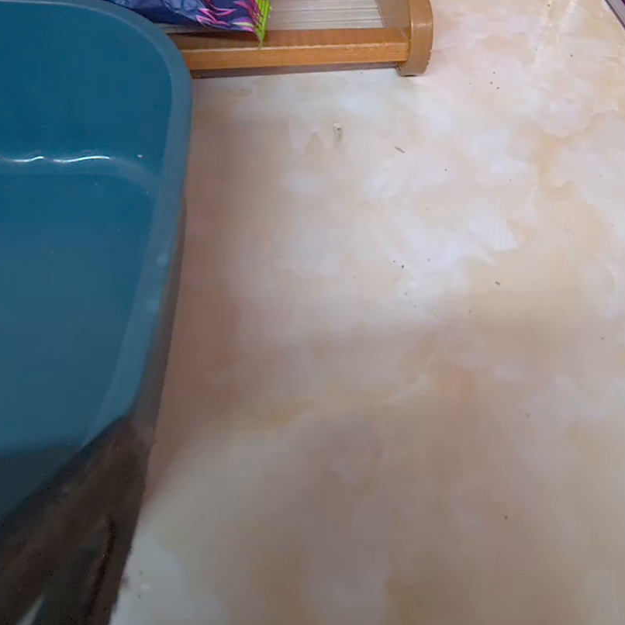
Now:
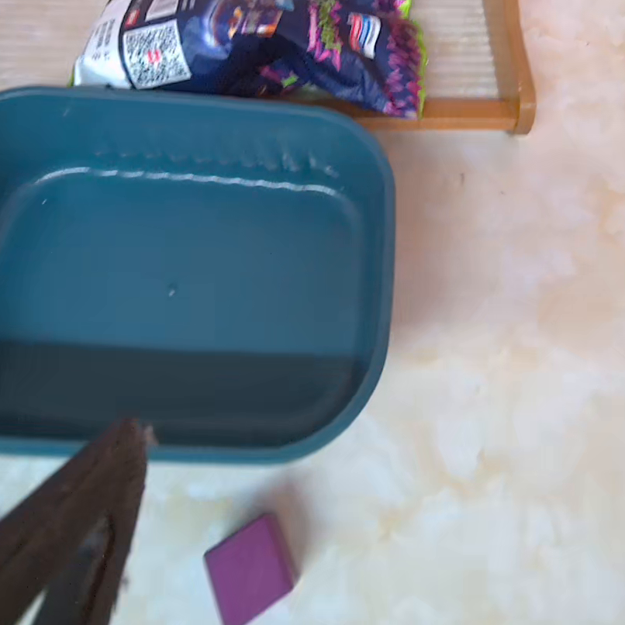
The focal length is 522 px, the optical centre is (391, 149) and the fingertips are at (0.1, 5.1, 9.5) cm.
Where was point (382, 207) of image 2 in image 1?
[165, 133]
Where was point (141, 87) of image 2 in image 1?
out of view
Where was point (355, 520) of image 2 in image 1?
out of view
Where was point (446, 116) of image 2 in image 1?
[306, 44]
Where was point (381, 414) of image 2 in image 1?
[191, 541]
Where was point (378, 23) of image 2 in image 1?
out of view
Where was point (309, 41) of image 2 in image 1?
out of view
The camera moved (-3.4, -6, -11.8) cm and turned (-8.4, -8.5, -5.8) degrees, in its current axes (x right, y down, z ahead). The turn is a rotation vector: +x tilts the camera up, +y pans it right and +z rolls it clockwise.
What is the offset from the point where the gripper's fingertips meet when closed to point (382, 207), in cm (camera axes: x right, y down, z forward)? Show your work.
In image 1: (165, 133)
Lens distortion: small
Corrected for the turn = (165, 133) rotated by (8.4, 8.5, 5.8) degrees = (255, 40)
Shift in y = 40 - 207 = -167 px
Pixels from centre = 40 - 149 = -109 px
Depth = (focal length × move down - pixels from centre × move ahead) / shift = (522 × (-6) - (-109) × (-11.8)) / (-167) = (-3132 - 1286.2) / (-167) = -4418.2 / (-167) = 26.5 cm
Right of the camera ≈ -0.5 cm
Down from the camera ≈ 2.7 cm
From the fingertips = (right, down, depth) - fingertips = (-0.5, 2.7, 26.5) - (0.1, 5.1, 9.5) = (-0.6, -2.4, 17.0) cm
Between the fingers? no
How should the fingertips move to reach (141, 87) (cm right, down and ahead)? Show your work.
In image 1: out of view, so can't triangulate
Depth by eye ≈ 30.2 cm
Right of the camera ≈ -14.5 cm
Down from the camera ≈ -3.3 cm
From the fingertips = (right, down, depth) - fingertips = (-14.5, -3.3, 30.2) - (0.1, 5.1, 9.5) = (-14.6, -8.4, 20.7) cm
Between the fingers? no
